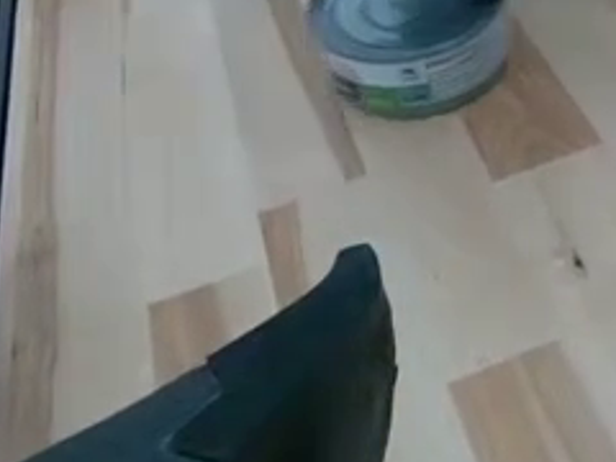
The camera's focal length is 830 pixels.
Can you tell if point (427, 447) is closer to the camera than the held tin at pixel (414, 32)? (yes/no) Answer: yes
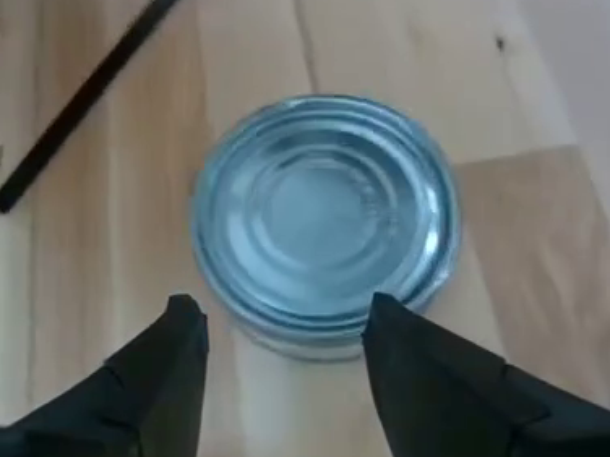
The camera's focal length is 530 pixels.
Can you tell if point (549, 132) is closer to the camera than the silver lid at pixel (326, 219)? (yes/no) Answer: no
